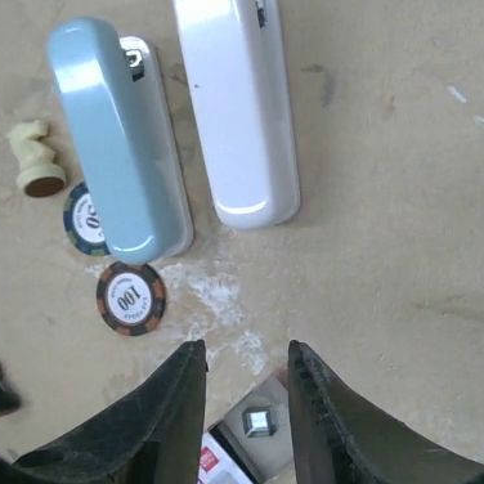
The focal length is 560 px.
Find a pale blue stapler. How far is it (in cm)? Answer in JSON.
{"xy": [121, 137], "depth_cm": 23.0}
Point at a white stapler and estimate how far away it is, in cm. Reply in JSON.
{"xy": [236, 92], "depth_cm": 20.9}
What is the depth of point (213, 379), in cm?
27.9
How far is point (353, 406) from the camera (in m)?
0.099
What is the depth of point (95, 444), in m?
0.080
